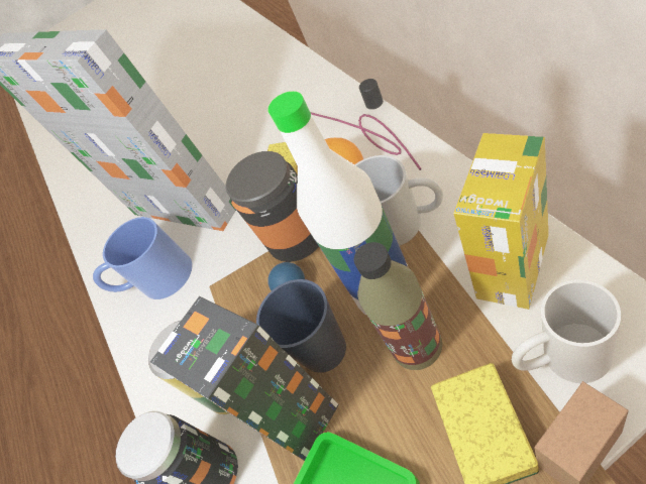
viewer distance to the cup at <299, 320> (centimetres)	63
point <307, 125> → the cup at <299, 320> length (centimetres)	27
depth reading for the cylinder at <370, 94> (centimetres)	83
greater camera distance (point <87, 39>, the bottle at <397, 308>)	point <87, 39>
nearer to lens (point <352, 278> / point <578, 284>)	point <578, 284>
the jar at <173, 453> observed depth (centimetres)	49
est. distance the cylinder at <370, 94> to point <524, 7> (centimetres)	29
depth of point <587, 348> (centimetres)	45
